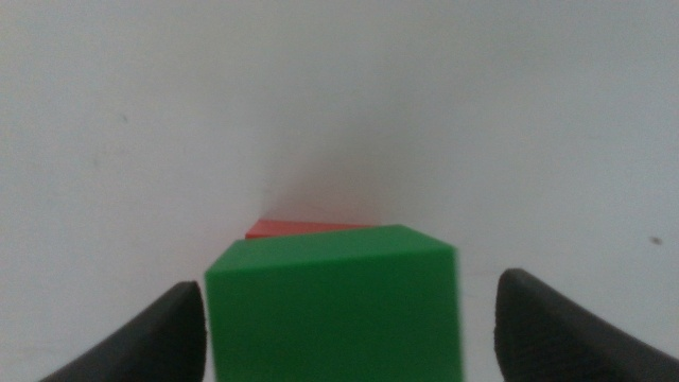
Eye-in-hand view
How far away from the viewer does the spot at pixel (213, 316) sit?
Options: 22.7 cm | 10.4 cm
10.4 cm
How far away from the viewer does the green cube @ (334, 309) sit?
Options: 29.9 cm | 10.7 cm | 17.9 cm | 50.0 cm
10.7 cm
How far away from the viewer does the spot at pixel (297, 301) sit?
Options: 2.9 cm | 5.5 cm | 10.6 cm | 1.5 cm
10.6 cm
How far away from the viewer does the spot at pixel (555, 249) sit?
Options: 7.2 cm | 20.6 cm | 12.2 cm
20.6 cm
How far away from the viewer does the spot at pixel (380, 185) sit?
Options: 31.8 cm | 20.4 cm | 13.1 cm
20.4 cm
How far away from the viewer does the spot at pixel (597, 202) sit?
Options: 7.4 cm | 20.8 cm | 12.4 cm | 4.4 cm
20.8 cm
